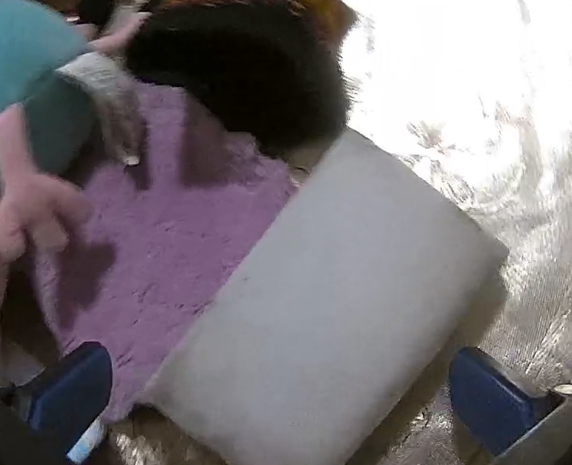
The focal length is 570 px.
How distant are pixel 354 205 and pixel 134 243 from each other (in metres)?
0.08

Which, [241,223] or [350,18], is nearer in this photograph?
[241,223]

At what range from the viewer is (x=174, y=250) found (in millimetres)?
192

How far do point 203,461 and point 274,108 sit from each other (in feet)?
0.39

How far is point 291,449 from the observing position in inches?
5.96

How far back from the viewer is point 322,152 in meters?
0.19

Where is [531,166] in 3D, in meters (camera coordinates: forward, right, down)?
(0.174, 0.080, -0.021)

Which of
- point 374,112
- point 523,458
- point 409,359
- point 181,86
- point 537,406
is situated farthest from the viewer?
point 374,112

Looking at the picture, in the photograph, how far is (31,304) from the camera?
0.21 meters

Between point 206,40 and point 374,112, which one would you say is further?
point 374,112

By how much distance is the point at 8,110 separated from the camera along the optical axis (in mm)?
170

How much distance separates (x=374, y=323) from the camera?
5.92 inches

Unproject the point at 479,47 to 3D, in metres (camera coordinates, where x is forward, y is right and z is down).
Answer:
(0.190, 0.069, -0.066)

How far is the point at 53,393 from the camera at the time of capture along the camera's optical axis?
0.338ft

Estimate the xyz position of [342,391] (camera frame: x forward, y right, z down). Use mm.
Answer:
(150, 15, 43)

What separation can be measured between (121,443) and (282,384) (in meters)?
0.08

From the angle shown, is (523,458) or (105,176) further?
(105,176)

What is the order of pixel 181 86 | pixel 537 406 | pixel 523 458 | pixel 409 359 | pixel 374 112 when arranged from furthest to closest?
pixel 374 112 → pixel 181 86 → pixel 409 359 → pixel 537 406 → pixel 523 458

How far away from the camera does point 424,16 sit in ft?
0.65

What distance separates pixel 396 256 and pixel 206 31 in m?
0.09

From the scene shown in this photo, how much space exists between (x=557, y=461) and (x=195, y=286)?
13.6 centimetres

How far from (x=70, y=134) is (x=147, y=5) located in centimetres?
8.0

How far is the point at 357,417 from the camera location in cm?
14.9
